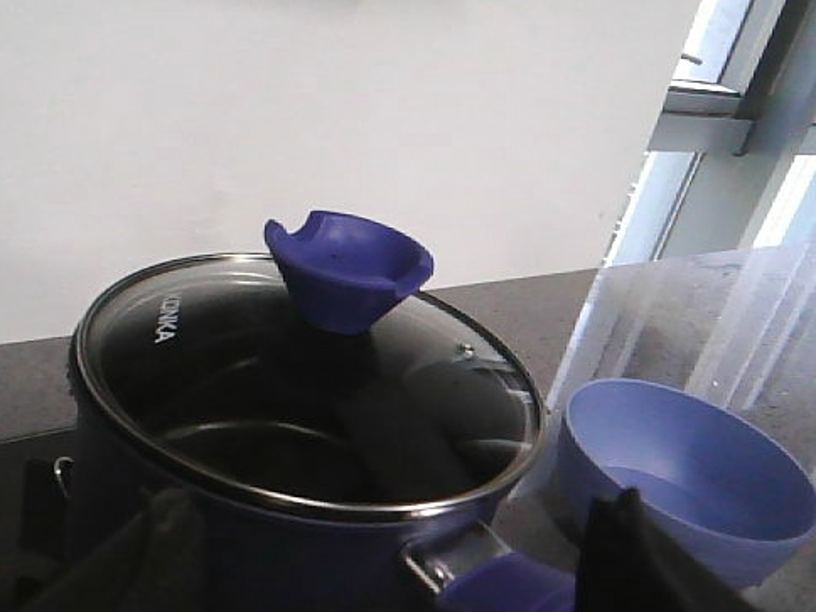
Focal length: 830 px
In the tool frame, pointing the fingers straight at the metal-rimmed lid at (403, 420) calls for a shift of 0.4 cm right and 5.7 cm down.
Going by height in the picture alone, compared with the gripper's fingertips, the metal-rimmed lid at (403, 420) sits higher.
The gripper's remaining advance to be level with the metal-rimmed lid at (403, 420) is 14.7 cm.
